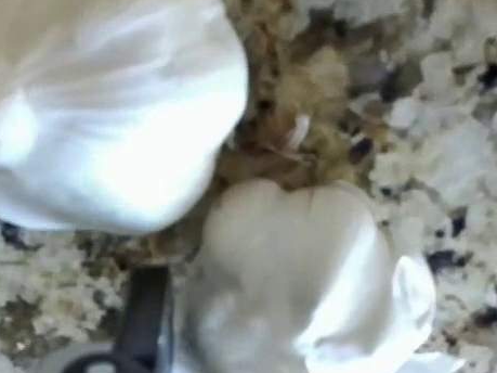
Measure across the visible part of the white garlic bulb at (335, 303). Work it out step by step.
Physical span ≈ 4.7 cm
Edges: (195, 264), (429, 330)
Apparent span = √((429 − 195)² + (330 − 264)²) = 243 px
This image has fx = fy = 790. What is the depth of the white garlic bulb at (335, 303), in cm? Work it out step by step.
Depth = focal length × physical span / apparent span = 790 × 4.7 / 243 = 15.3 cm
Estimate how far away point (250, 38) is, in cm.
16.2
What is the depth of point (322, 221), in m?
0.151
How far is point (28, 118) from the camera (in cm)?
12.7
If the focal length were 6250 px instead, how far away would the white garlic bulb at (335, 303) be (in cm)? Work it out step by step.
Depth = focal length × physical span / apparent span = 6250 × 4.7 / 243 = 120.9 cm
